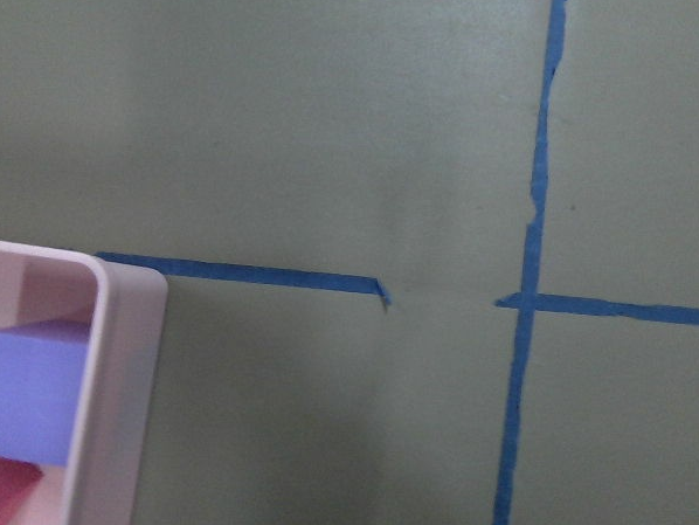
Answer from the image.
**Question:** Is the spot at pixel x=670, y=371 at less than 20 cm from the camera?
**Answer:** no

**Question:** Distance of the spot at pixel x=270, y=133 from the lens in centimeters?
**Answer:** 32.2 cm

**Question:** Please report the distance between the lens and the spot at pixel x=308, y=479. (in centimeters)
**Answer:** 32.2 cm

